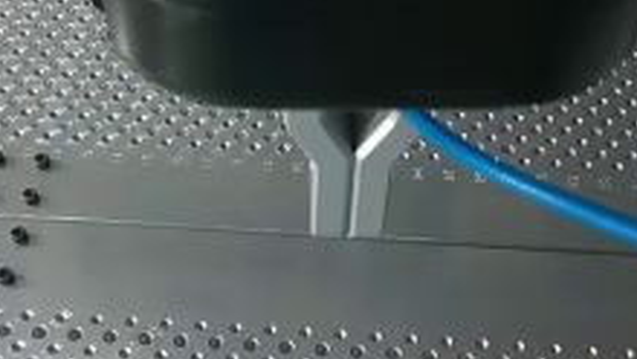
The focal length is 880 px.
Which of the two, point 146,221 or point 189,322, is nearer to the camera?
point 189,322

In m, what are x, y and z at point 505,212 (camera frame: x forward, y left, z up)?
(0.562, -0.118, -0.021)

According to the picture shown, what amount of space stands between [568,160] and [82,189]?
0.32 metres

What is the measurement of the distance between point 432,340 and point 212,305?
0.418 feet

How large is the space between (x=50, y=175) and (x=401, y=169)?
22.9cm

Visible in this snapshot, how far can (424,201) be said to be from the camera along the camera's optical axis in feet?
1.85

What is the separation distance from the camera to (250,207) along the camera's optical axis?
55.5cm

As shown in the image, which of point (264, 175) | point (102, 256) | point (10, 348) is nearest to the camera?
point (10, 348)

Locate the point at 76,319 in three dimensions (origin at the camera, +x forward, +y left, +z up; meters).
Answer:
(0.497, 0.138, -0.080)

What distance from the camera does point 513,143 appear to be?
0.60 metres

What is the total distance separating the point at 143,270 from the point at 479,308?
0.20 metres

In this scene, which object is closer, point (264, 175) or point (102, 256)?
point (102, 256)

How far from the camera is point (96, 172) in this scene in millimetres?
567

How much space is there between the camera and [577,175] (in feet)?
1.92

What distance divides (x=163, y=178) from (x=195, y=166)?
0.074 feet

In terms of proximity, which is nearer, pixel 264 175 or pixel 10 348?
pixel 10 348

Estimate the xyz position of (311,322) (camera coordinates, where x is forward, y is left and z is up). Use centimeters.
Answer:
(50.3, 0.4, -8.2)

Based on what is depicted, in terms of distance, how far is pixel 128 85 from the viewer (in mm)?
620

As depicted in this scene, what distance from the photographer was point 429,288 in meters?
0.52

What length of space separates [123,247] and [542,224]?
0.26 m

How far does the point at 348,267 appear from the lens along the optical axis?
0.53 meters

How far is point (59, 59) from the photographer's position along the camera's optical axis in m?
0.63

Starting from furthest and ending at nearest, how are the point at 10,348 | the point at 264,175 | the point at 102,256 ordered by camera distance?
the point at 264,175 → the point at 102,256 → the point at 10,348
